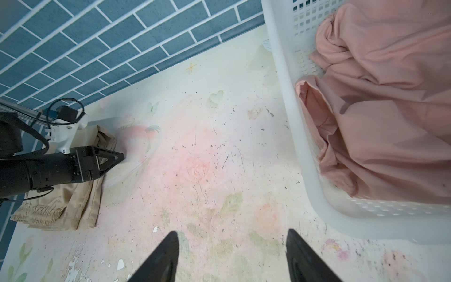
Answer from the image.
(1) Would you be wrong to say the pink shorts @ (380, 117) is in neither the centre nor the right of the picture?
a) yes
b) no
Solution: a) yes
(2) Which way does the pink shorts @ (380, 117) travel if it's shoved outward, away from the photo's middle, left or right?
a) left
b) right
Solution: b) right
